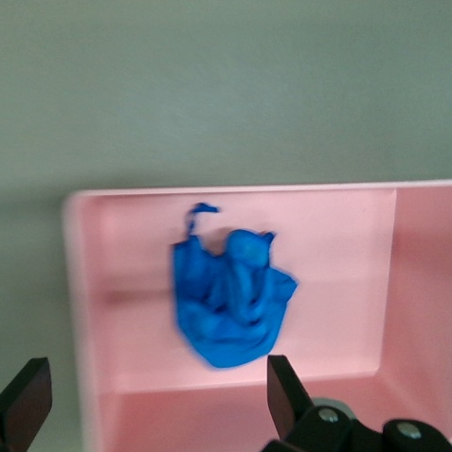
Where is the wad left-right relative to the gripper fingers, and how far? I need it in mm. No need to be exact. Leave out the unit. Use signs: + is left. -56
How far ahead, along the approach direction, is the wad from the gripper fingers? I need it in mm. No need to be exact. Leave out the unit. 173
